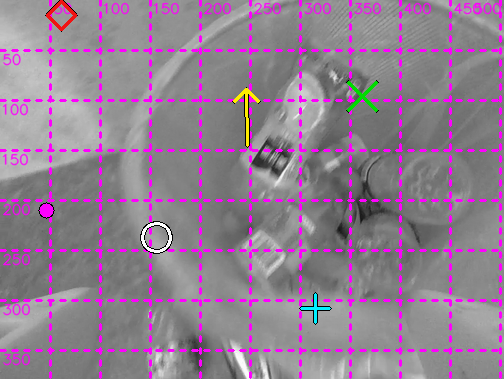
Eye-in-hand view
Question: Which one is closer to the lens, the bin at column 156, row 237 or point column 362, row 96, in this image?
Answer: the bin at column 156, row 237

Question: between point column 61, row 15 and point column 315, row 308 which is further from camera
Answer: point column 61, row 15

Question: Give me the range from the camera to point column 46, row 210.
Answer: about 21.1 inches

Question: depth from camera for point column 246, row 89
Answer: about 11.6 inches

